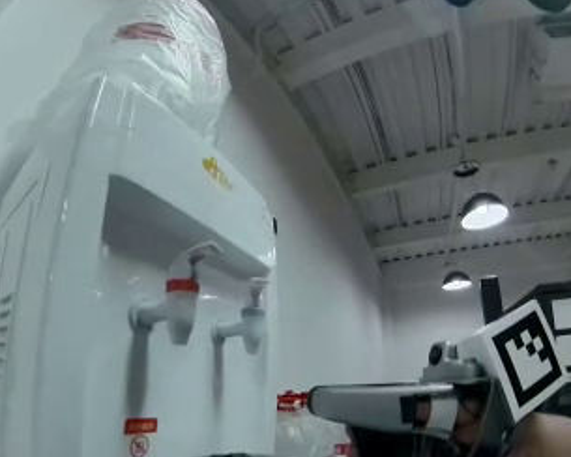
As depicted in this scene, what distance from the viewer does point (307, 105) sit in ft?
9.58

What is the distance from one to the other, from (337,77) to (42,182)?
2.91m

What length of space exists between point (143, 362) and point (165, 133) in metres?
0.21

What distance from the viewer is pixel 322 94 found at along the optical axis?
284.1 centimetres

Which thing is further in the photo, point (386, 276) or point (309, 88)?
point (386, 276)

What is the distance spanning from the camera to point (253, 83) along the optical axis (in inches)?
78.46

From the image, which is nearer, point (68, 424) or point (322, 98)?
point (68, 424)

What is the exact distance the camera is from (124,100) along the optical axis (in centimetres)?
21.6

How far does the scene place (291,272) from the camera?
5.475 ft

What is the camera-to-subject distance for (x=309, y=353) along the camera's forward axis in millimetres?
1682

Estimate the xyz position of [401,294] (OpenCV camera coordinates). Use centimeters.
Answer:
(236.6, 120.7, 581.3)

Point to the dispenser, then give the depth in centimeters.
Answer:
(117,330), 17.7 centimeters

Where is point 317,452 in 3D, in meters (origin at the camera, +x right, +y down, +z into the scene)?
(0.177, 0.773, 0.845)

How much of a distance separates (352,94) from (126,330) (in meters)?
3.11

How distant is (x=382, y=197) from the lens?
4.46m

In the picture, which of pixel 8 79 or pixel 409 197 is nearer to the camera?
pixel 8 79

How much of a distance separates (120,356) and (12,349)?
0.09 m

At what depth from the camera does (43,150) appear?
0.714 ft
